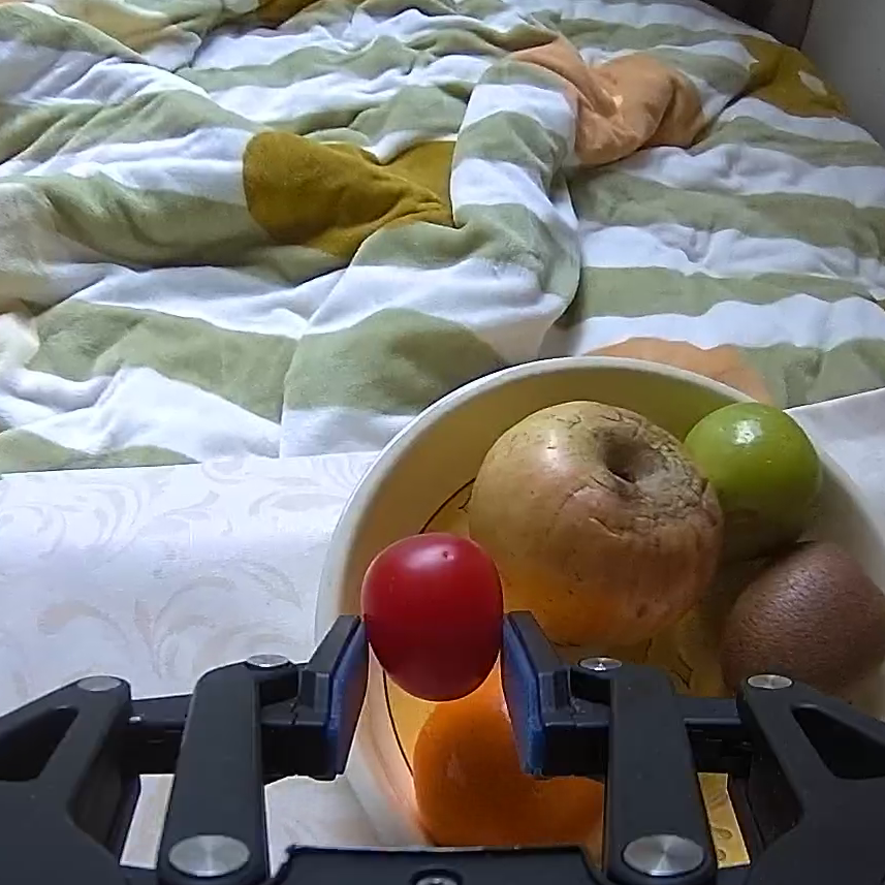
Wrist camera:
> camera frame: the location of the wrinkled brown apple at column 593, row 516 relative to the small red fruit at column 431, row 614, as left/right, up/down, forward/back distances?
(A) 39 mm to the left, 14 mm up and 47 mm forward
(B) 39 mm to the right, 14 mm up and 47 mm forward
(B) 39 mm to the right, 14 mm up and 47 mm forward
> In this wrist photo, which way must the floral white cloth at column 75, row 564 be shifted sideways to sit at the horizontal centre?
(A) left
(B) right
(B) right
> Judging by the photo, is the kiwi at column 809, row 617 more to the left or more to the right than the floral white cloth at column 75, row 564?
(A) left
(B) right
(B) right
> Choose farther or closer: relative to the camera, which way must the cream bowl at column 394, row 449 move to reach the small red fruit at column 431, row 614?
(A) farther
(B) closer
(B) closer
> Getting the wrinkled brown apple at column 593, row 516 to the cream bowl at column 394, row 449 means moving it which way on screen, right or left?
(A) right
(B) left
(B) left
